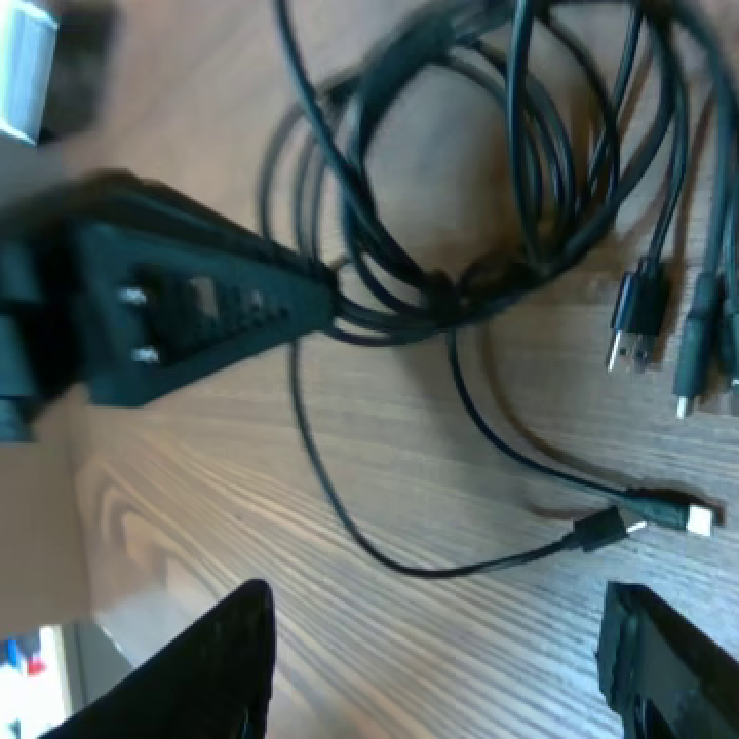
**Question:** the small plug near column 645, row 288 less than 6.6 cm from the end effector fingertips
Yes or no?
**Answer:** no

